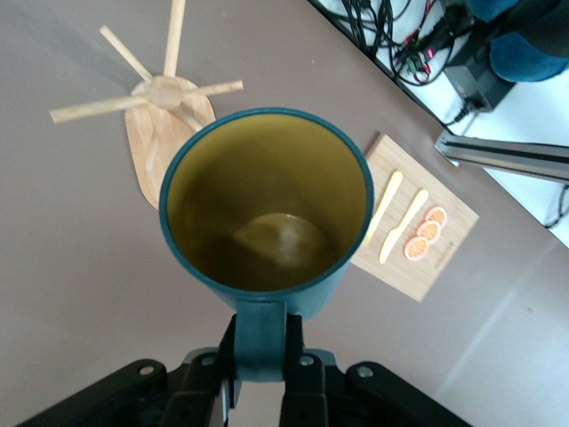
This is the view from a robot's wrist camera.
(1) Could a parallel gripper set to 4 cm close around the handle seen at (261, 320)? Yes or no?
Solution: yes
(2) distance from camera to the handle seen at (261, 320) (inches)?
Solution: 5 in
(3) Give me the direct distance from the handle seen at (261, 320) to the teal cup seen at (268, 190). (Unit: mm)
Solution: 91 mm
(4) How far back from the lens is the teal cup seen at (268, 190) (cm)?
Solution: 20 cm
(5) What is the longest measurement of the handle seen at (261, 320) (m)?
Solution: 0.03 m
